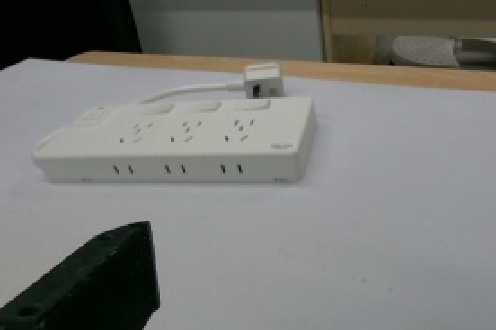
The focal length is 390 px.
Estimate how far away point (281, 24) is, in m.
1.486
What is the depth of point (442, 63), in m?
1.671
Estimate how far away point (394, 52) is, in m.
1.808
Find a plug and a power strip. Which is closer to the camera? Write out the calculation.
Plug: at (263, 78), depth ~ 35.0 cm
Power strip: at (225, 140), depth ~ 28.0 cm
Compare the depths: 28.0 < 35.0
Closer: power strip
